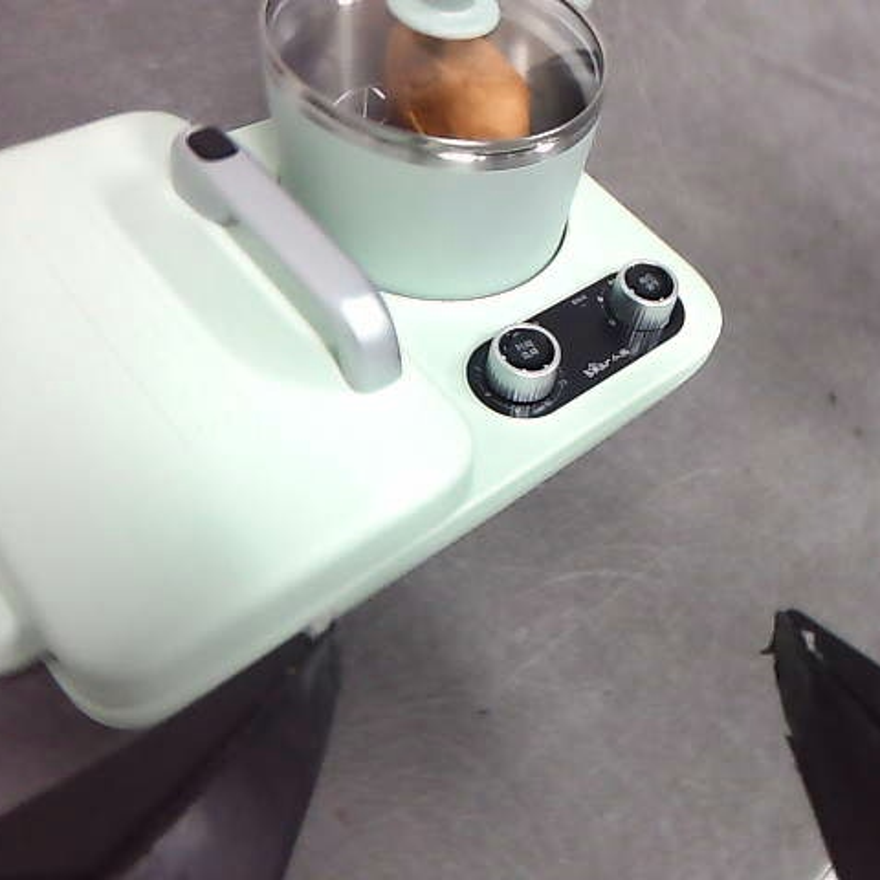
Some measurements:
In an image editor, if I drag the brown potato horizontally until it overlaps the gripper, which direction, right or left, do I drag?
right

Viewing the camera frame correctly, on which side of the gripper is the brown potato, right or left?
left

